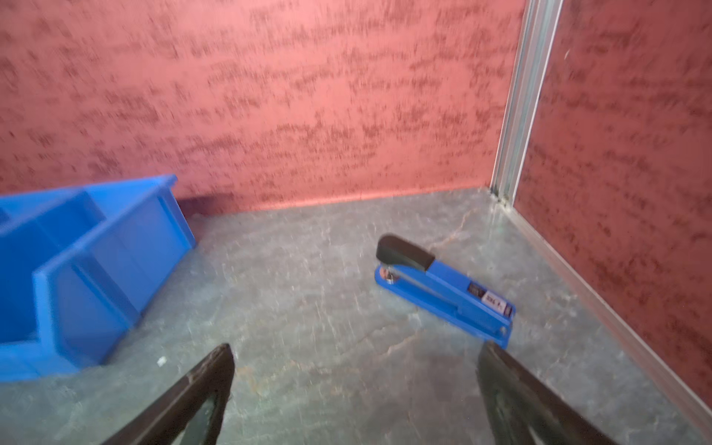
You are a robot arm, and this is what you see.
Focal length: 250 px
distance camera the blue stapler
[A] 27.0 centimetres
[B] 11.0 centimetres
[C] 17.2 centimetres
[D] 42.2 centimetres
[A]
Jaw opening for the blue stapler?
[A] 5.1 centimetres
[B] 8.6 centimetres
[A]
